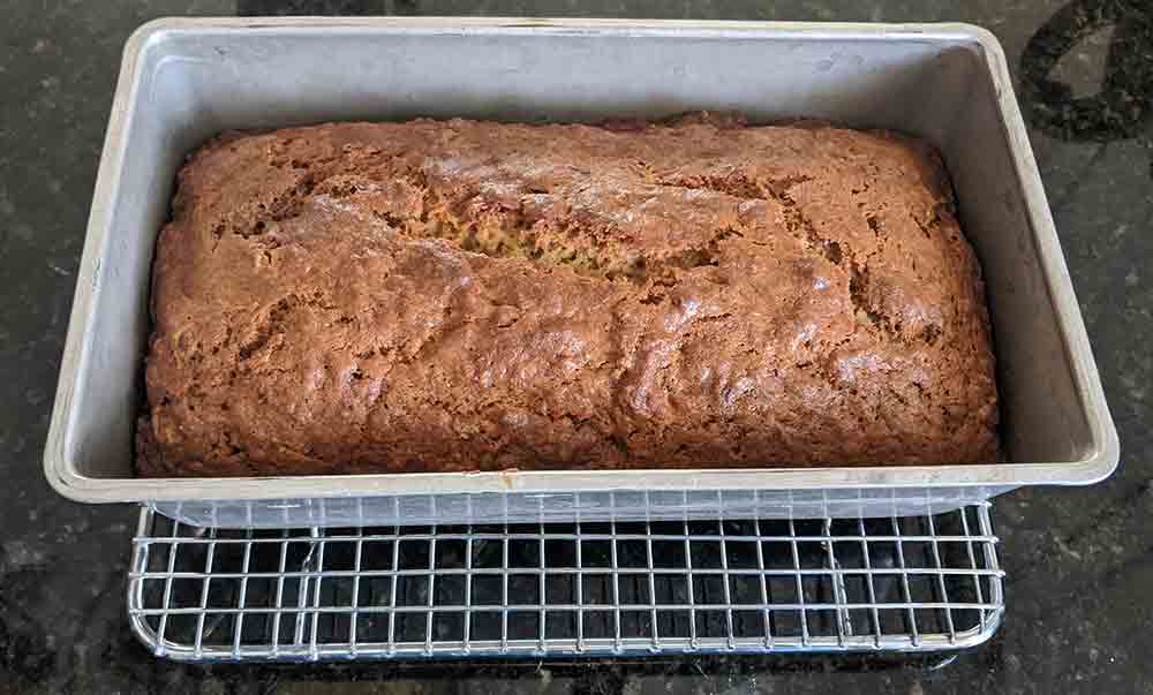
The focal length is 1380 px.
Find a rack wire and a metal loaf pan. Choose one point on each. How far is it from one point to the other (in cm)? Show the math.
Rack wire: at (564, 587), depth ≈ 36.9 cm
Metal loaf pan: at (578, 83), depth ≈ 40.3 cm
Offset in the image plane ≈ 14.1 cm
Depth offset = 40.3 - 36.9 = 3.4 cm
Straight-line distance = sqrt(offset in the image plane^2 + depth offset^2) = sqrt(14.1^2 + 3.4^2) = 14.5 cm
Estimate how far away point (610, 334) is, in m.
0.357
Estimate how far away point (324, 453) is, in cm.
35.4
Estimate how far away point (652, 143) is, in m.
0.393
